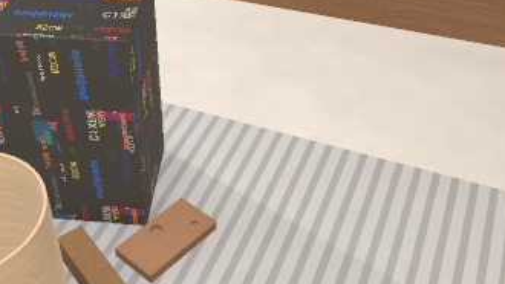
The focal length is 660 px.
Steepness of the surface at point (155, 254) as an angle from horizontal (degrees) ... 0 deg
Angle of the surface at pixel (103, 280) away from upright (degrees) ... 90 deg
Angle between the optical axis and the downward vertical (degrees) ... 49 deg
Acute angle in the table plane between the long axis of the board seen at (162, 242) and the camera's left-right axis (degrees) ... 50 deg
